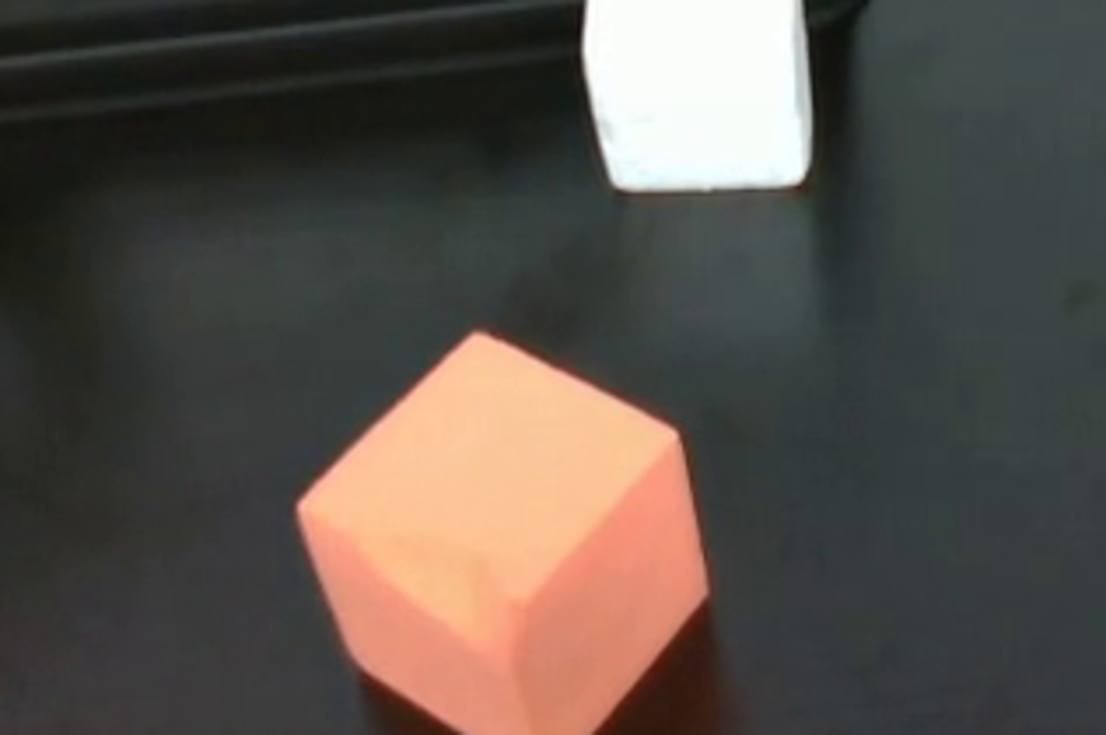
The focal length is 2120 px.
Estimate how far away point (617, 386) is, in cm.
34.4
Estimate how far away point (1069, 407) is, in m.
0.336
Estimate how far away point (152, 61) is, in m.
0.402
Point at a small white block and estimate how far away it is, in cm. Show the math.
Pixel: (698, 61)
Endpoints: (587, 73), (807, 60)
Size in pixels = sqrt((807 - 587)^2 + (73 - 60)^2) = 220 px
Actual size: about 3.8 cm
Distance = focal length * actual size / size in pixels = 2120 * 3.8 / 220 = 36.6 cm
